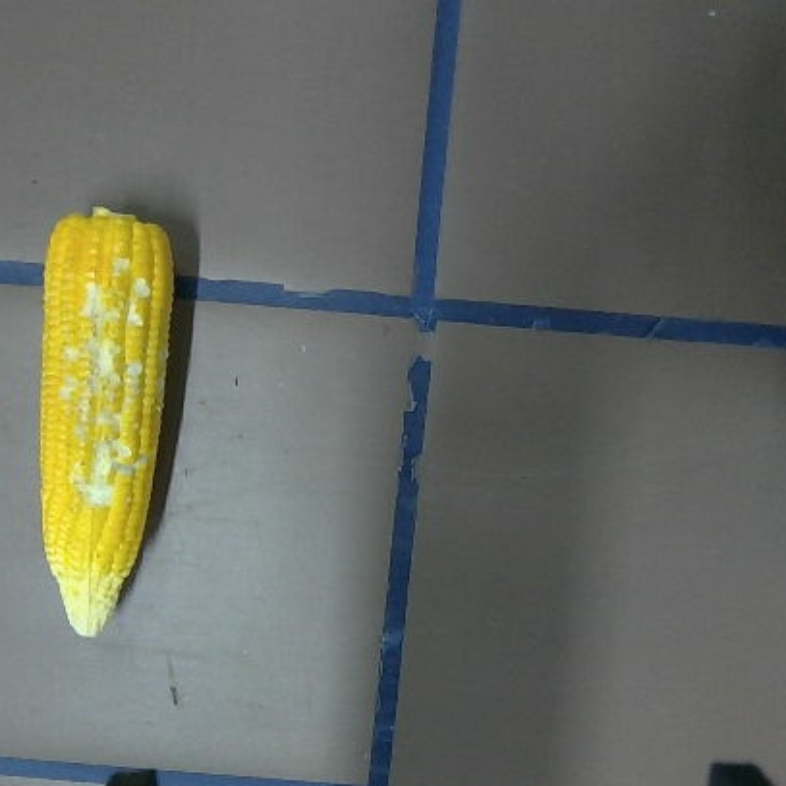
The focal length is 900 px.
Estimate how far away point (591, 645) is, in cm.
42.3
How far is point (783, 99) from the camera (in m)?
0.376
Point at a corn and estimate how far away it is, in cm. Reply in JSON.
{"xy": [112, 418], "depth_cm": 36.0}
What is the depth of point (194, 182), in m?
0.385
